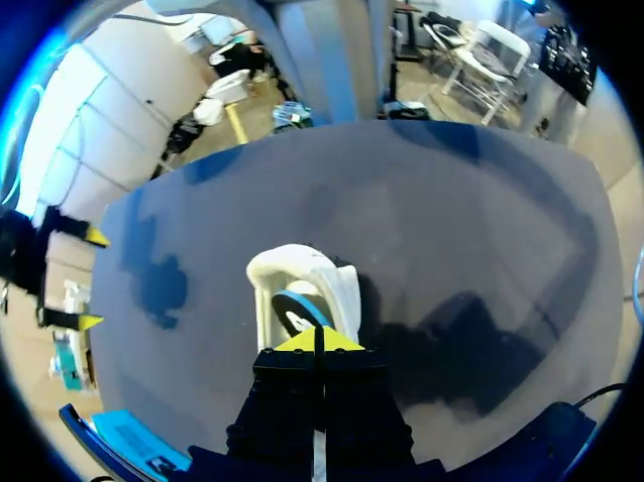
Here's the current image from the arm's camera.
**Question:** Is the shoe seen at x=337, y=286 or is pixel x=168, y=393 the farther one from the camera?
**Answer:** Pixel x=168, y=393

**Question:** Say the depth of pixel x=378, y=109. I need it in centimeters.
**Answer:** 62.9 centimeters

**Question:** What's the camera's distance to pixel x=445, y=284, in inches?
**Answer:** 8.4 inches

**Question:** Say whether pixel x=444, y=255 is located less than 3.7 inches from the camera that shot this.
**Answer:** No

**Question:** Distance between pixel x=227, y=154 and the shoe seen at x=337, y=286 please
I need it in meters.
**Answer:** 0.343 meters

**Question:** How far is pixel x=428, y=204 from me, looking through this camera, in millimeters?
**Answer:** 246 millimeters

